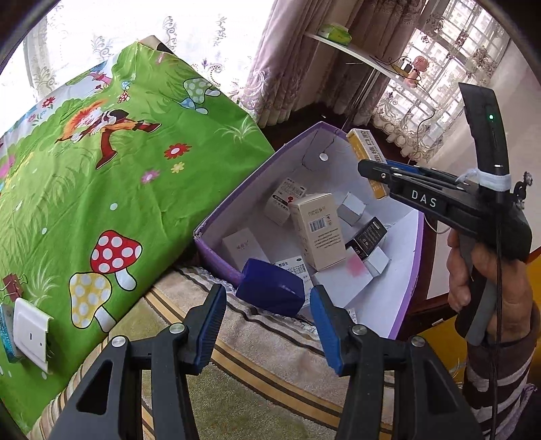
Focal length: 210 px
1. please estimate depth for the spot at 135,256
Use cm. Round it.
Maybe 17 centimetres.
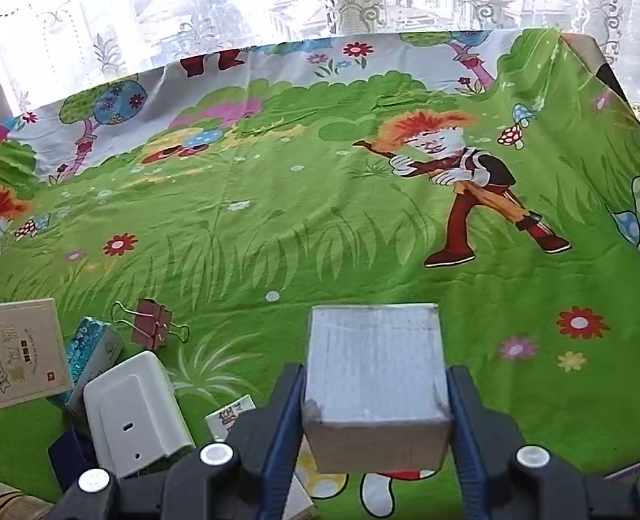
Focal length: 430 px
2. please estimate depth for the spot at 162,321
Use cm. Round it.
Maybe 28 centimetres.
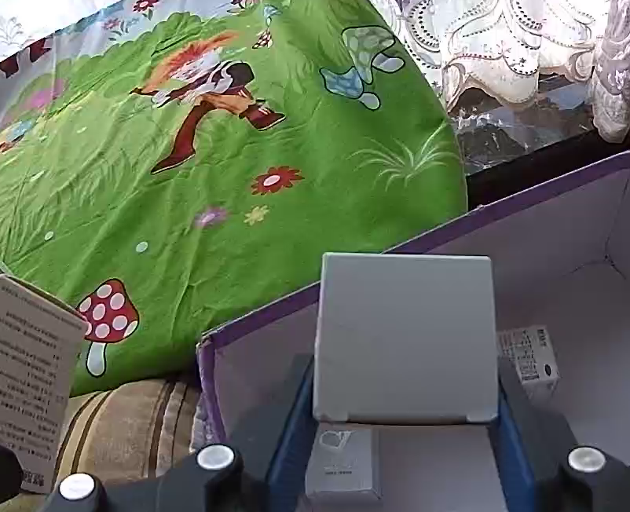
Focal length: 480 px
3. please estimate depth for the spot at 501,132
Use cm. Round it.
Maybe 101 centimetres.
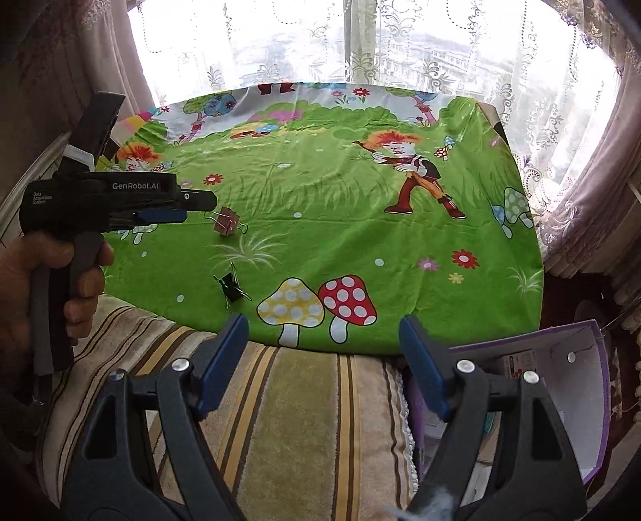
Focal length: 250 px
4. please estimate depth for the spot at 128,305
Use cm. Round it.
Maybe 21 centimetres.
